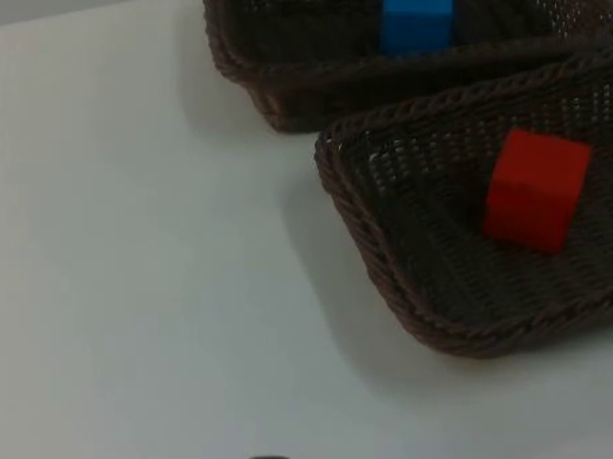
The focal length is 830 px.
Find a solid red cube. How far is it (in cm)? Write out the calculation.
Location: (539, 176)
Endpoints: (520, 245), (549, 137)
Apparent size = √((549 - 520)² + (245 - 137)²) = 112 px
True size ≈ 6.7 cm
Distance = focal length × true size / apparent size = 830 × 6.7 / 112 = 49.7 cm
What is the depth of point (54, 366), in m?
0.483
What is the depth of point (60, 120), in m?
0.632
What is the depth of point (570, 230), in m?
0.524
